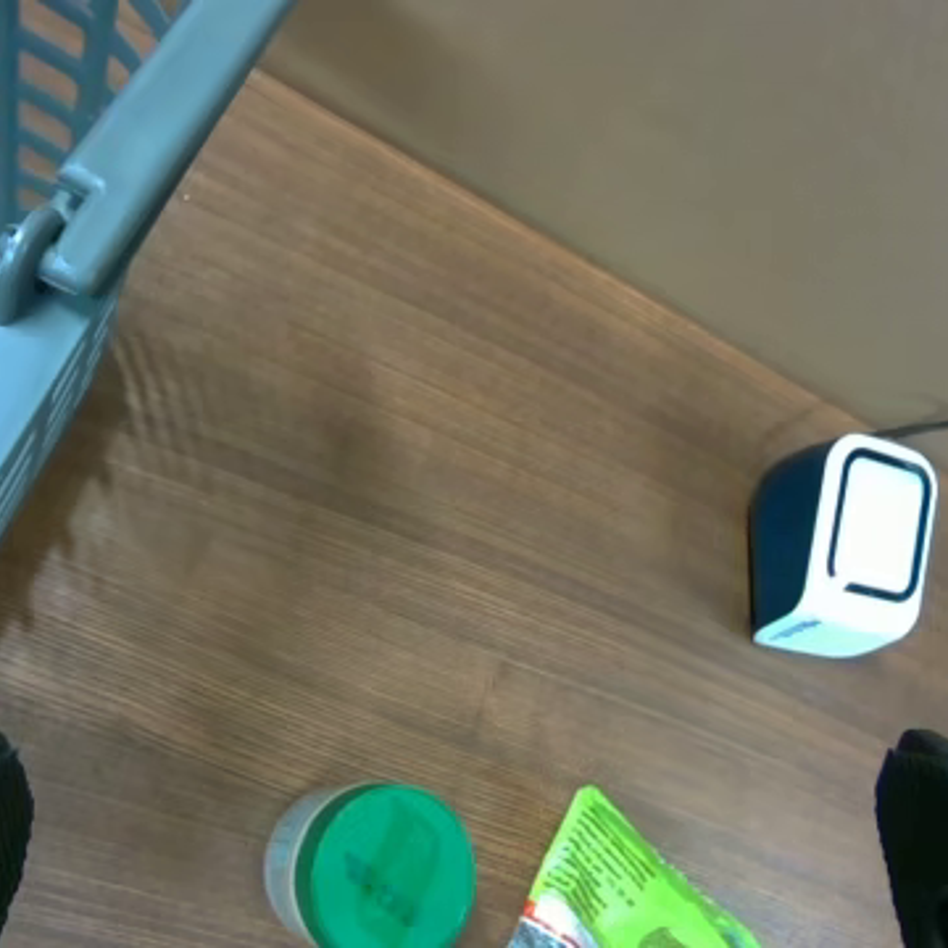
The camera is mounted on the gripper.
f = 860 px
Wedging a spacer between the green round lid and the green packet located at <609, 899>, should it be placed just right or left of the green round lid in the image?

Right.

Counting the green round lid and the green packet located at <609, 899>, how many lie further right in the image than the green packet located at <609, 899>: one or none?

None.

